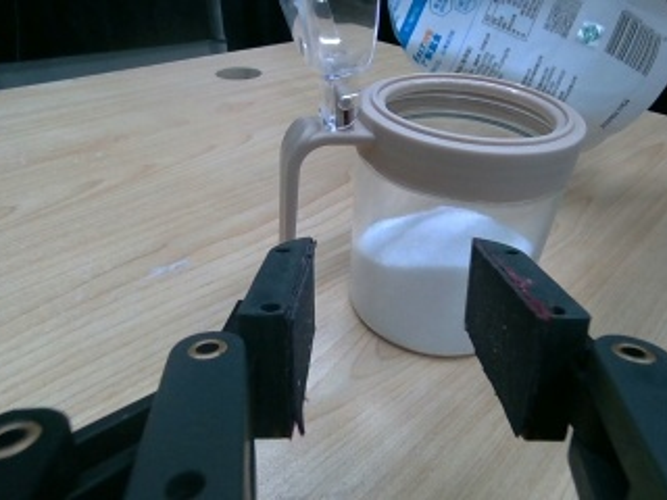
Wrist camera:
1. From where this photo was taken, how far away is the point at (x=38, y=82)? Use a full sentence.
The z-distance from the camera to the point at (x=38, y=82) is 139.9 cm.
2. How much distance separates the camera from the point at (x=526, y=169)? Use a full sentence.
From the look of it, the point at (x=526, y=169) is 13.3 cm from the camera.
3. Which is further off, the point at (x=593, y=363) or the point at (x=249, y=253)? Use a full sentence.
Of the point at (x=593, y=363) and the point at (x=249, y=253), the one farther from the camera is the point at (x=249, y=253).
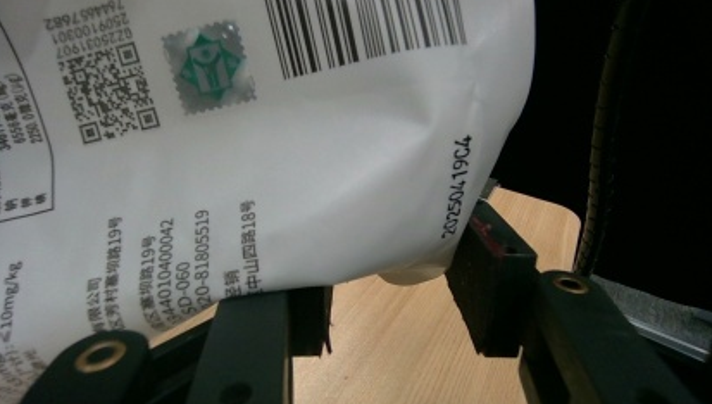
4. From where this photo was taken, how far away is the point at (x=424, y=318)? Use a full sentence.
The z-distance from the camera to the point at (x=424, y=318) is 23.9 cm.
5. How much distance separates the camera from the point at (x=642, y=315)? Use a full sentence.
From the look of it, the point at (x=642, y=315) is 102.3 cm from the camera.
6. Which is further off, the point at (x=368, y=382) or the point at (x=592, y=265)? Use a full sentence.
Of the point at (x=368, y=382) and the point at (x=592, y=265), the one farther from the camera is the point at (x=592, y=265).
